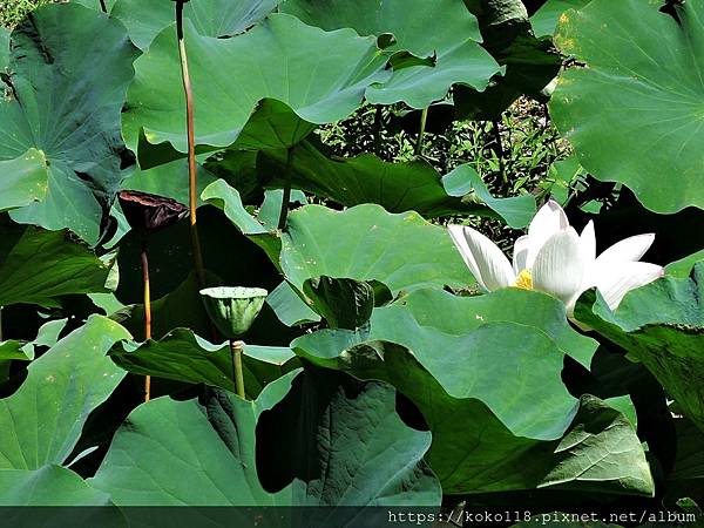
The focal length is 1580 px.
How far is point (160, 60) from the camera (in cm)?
237.0
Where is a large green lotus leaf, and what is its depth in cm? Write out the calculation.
Pixel: (479, 427)
Edges: (306, 336), (651, 480)
Span in the image = √((651 − 306)² + (480 − 336)²) = 374 px
True span ≈ 39.5 cm
Distance = focal length × true span ÷ span in the image = 1580 × 39.5 ÷ 374 = 166.9 cm
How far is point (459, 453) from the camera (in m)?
1.671
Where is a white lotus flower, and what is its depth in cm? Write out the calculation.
Pixel: (557, 259)
Edges: (459, 250), (663, 271)
Span in the image = √((663 − 459)² + (271 − 250)²) = 205 px
True span ≈ 25.3 cm
Distance = focal length × true span ÷ span in the image = 1580 × 25.3 ÷ 205 = 195.0 cm
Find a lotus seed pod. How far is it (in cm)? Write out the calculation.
Pixel: (234, 308)
Edges: (205, 310), (263, 305)
Span in the image = √((263 − 205)² + (310 − 305)²) = 58 px
True span ≈ 6.2 cm
Distance = focal length × true span ÷ span in the image = 1580 × 6.2 ÷ 58 = 168.9 cm
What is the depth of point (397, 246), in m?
2.116
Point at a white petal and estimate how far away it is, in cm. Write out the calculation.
Pixel: (560, 265)
Edges: (555, 296), (567, 229)
Span in the image = √((567 − 555)² + (296 − 229)²) = 68 px
True span ≈ 8.3 cm
Distance = focal length × true span ÷ span in the image = 1580 × 8.3 ÷ 68 = 192.9 cm
